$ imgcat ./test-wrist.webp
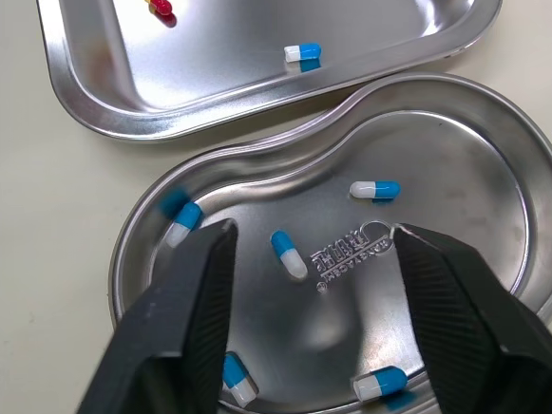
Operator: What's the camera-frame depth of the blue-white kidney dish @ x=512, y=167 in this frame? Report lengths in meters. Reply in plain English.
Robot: The camera sees the blue-white kidney dish @ x=512, y=167 at a depth of 0.16 metres.
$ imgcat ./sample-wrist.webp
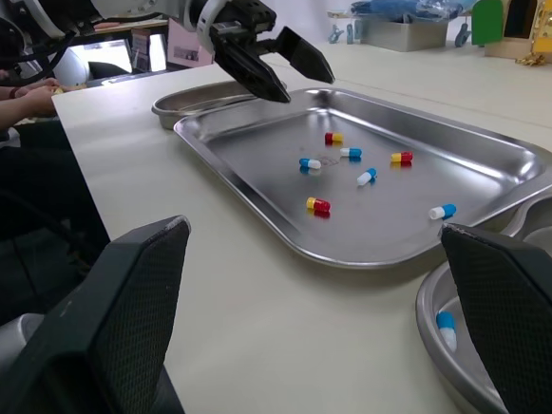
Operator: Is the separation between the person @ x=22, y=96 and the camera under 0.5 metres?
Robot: No
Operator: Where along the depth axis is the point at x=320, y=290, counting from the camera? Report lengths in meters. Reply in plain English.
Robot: The z-distance from the camera to the point at x=320, y=290 is 0.20 metres.
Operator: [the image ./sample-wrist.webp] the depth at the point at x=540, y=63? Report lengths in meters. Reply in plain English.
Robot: Measured from the camera, the point at x=540, y=63 is 0.57 metres away.
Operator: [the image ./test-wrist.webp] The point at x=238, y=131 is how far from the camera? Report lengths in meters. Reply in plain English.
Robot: Looking through the camera, the point at x=238, y=131 is about 0.18 metres away.
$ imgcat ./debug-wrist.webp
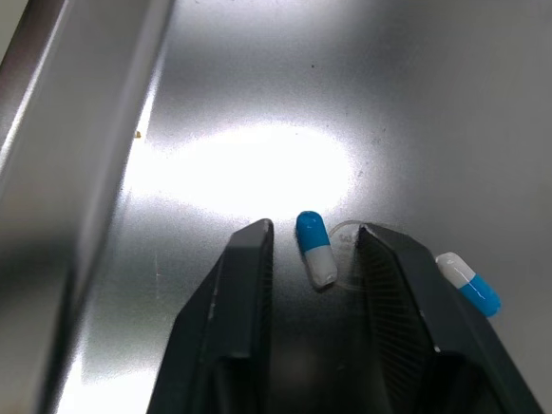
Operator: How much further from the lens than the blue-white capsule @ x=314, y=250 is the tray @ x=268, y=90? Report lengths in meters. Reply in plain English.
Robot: Behind the blue-white capsule @ x=314, y=250, at a greater camera distance, sits the tray @ x=268, y=90, by 0.02 metres.
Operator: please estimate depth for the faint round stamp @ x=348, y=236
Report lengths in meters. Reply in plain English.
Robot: The distance between the camera and the faint round stamp @ x=348, y=236 comes out to 0.11 metres.
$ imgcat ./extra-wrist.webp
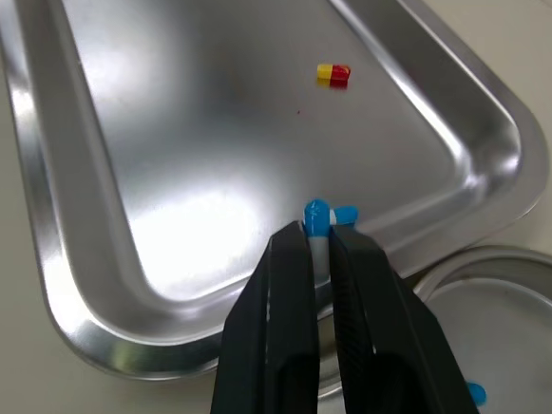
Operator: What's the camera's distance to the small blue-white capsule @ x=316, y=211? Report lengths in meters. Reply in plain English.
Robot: The small blue-white capsule @ x=316, y=211 is at a depth of 0.10 metres.
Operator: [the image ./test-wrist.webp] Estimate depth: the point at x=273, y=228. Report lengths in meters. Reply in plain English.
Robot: Along the camera's viewing axis, the point at x=273, y=228 is 0.16 metres out.
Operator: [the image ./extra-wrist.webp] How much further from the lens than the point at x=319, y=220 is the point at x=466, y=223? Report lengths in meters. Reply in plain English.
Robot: Along the optical axis, the point at x=466, y=223 is offset behind the point at x=319, y=220 by 0.04 metres.
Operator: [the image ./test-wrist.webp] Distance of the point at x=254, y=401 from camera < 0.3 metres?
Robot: Yes
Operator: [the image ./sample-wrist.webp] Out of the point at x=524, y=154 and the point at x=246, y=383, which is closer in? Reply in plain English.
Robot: Between the point at x=246, y=383 and the point at x=524, y=154, the nearer to the camera turns out to be the point at x=246, y=383.
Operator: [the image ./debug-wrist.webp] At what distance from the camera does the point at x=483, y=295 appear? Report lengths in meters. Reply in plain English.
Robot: The point at x=483, y=295 sits 0.10 metres from the camera.
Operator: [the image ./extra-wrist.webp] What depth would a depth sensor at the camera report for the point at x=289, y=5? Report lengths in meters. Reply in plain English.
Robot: The range from the camera to the point at x=289, y=5 is 0.24 metres.
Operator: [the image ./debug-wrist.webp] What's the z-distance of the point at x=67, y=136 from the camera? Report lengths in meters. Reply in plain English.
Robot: The depth at the point at x=67, y=136 is 0.11 metres.
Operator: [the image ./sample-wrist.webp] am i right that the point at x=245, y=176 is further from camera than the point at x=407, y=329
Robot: Yes
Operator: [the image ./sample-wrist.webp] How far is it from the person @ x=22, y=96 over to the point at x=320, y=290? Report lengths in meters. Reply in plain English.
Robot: The straight-line distance between the person @ x=22, y=96 and the point at x=320, y=290 is 1.04 metres.
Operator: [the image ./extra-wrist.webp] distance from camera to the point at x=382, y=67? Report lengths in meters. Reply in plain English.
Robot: From the lens, the point at x=382, y=67 is about 0.21 metres away.
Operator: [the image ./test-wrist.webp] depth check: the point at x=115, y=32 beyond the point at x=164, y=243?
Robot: Yes
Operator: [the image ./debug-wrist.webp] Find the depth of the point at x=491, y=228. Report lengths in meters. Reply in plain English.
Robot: The estimated depth of the point at x=491, y=228 from the camera is 0.11 metres.
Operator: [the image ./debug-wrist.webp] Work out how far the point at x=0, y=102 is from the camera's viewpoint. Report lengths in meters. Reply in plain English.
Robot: The range from the camera to the point at x=0, y=102 is 0.11 metres.
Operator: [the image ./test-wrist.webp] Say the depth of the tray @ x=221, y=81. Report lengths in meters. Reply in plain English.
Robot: The distance from the camera to the tray @ x=221, y=81 is 0.19 metres.
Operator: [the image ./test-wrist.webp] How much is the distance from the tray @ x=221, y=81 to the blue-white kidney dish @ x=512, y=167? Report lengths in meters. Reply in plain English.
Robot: A straight line from the tray @ x=221, y=81 to the blue-white kidney dish @ x=512, y=167 would be 0.14 metres long.
